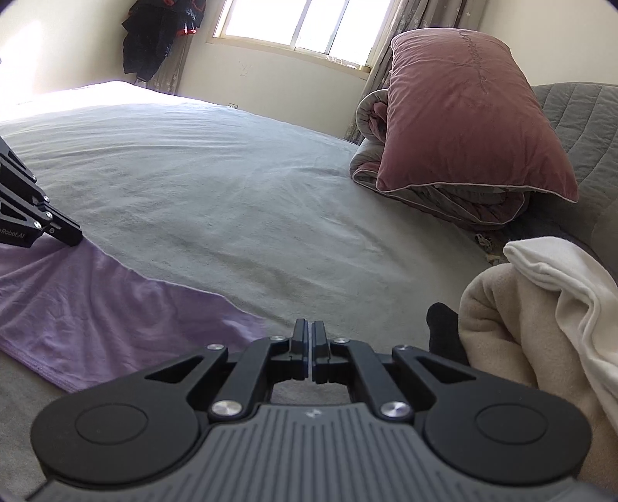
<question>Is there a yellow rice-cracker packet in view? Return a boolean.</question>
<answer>False</answer>
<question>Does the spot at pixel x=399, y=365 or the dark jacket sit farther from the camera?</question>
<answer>dark jacket</answer>
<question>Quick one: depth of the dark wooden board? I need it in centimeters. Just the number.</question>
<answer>Not in the image.</answer>
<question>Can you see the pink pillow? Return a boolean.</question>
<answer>True</answer>
